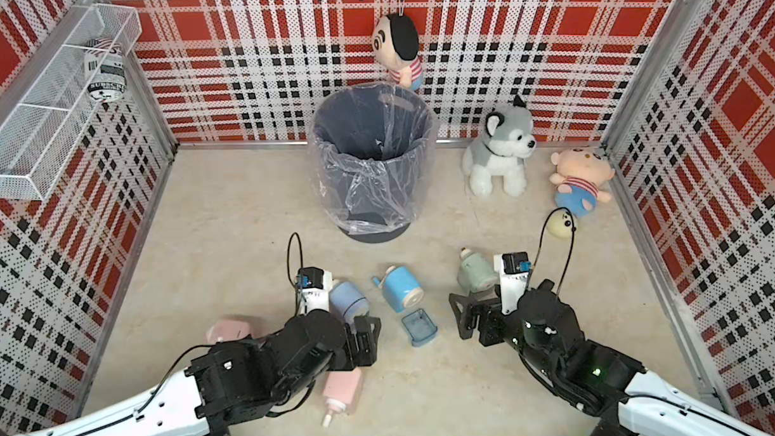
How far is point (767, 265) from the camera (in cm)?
79.2
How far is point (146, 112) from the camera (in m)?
1.145
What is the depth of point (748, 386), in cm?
83.6
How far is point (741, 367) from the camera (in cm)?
85.2
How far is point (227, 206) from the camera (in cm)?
111.1
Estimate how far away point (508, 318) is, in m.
0.704
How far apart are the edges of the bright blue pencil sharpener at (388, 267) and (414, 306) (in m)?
0.089
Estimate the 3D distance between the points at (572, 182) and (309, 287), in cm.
70.6
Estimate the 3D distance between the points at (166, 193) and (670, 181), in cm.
118.5
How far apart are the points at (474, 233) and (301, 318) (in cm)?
61.7
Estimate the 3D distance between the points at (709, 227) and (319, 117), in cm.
80.6
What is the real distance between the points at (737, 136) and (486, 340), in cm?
61.0
